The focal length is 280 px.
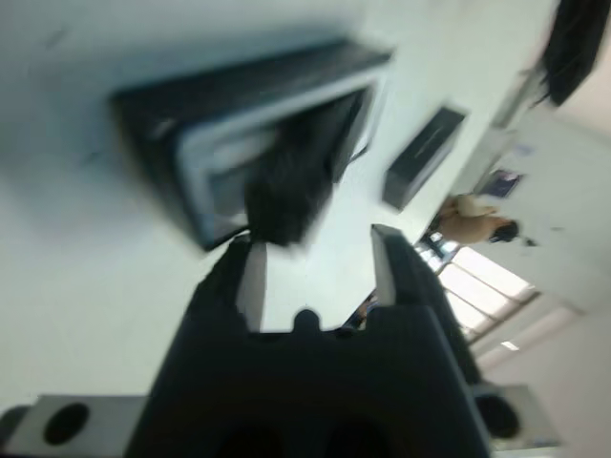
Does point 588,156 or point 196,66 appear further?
point 588,156

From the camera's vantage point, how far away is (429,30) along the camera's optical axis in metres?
0.171

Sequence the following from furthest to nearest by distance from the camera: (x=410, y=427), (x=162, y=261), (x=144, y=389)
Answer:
(x=144, y=389), (x=162, y=261), (x=410, y=427)

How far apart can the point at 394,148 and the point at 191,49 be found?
20.7 cm

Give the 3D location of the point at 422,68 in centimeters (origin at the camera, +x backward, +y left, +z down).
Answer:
(-19.7, -7.5, -12.4)

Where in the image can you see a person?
(476, 220)

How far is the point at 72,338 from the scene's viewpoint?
102mm

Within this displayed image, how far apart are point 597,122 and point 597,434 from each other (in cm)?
361.7

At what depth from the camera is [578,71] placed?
177 mm

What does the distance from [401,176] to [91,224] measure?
0.790 ft

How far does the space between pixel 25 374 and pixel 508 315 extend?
5299mm

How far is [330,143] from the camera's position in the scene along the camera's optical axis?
113 millimetres

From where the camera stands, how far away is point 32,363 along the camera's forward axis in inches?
3.73

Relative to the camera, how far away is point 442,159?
0.320m

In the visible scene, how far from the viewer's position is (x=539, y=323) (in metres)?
4.082

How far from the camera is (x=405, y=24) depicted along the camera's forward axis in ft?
0.483

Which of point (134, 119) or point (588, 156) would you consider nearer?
point (134, 119)

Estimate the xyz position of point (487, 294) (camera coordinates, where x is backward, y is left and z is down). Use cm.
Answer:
(-440.4, -268.0, 76.8)
